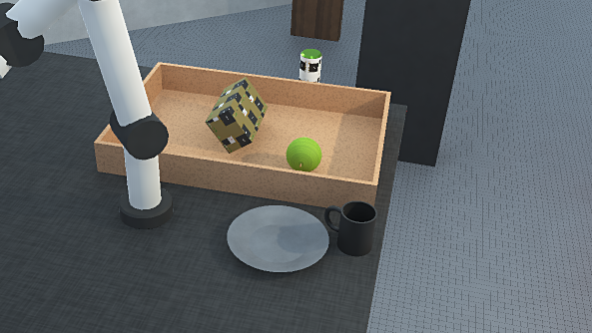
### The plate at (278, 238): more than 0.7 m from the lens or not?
yes

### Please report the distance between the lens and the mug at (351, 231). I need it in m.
1.25 m

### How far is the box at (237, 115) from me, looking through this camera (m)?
1.50 m

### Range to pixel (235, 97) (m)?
1.52 m

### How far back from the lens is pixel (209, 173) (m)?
1.40 m

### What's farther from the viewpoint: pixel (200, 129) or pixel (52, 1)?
pixel (200, 129)

